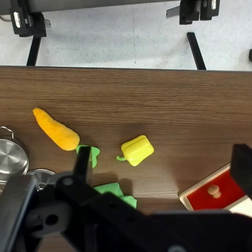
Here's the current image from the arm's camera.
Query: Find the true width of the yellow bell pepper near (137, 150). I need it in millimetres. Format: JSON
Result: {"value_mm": 48}
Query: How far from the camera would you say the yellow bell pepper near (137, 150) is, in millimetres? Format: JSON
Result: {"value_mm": 502}
